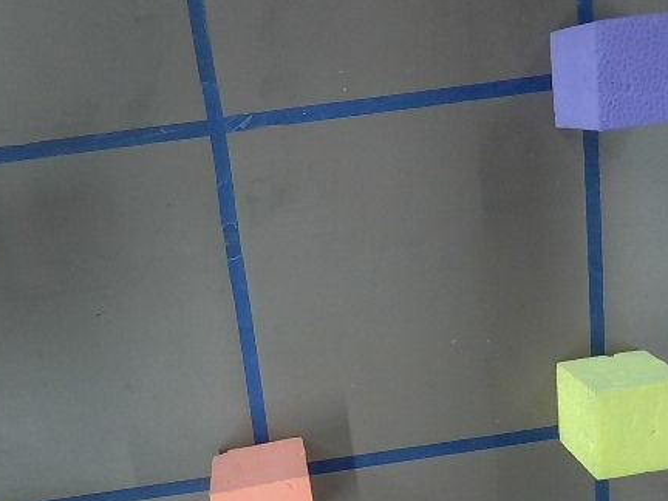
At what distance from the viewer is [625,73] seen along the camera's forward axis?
40.2 cm

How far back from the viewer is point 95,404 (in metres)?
0.47

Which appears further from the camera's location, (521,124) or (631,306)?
(631,306)

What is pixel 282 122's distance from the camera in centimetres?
45.1

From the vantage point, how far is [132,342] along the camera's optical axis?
1.530 feet

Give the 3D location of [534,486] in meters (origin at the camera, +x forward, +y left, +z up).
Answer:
(0.516, -0.143, -0.168)

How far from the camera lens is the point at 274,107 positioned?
17.66 inches

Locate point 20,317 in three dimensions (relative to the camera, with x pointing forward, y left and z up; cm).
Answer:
(45.6, 20.2, -4.3)

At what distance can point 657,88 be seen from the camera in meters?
0.41

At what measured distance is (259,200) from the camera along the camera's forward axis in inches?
18.03

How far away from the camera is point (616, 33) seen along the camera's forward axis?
398mm

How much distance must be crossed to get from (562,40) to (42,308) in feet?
1.19

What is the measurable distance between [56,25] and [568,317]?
1.238 ft

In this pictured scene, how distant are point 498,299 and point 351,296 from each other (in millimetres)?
99

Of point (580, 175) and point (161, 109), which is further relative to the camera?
point (580, 175)

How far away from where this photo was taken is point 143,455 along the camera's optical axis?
481mm

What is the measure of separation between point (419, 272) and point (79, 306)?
223 mm

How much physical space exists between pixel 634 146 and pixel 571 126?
0.06 metres

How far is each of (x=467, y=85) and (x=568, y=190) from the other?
0.10 meters

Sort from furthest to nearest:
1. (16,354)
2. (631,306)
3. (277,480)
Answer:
(631,306) → (16,354) → (277,480)

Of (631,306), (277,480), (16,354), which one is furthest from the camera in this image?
(631,306)

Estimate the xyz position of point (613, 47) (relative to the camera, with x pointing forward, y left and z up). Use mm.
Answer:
(399, -151, 110)

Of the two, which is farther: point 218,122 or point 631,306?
point 631,306
